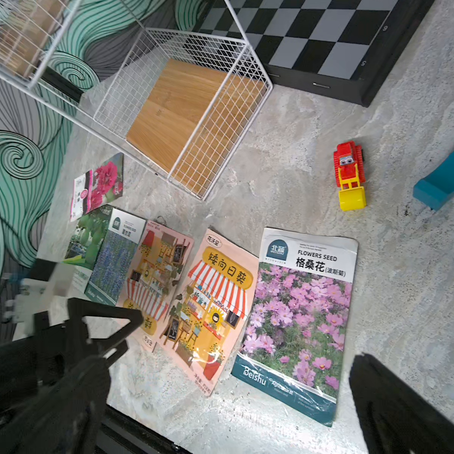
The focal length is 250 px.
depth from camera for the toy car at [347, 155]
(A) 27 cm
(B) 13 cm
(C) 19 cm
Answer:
A
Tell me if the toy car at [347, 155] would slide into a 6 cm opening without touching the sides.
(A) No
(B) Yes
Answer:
B
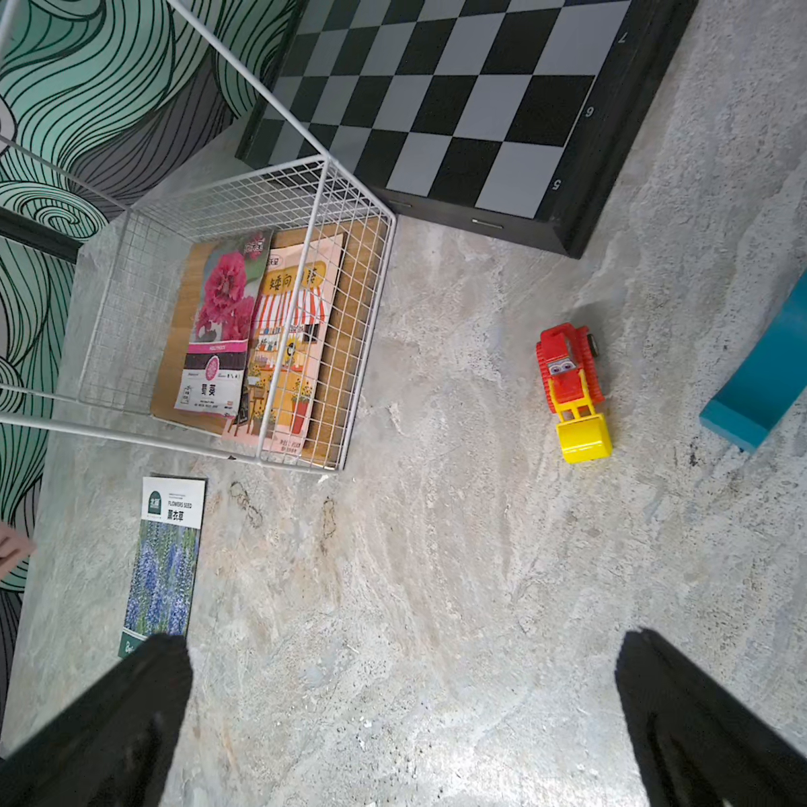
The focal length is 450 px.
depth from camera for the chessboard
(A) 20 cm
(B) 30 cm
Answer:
B
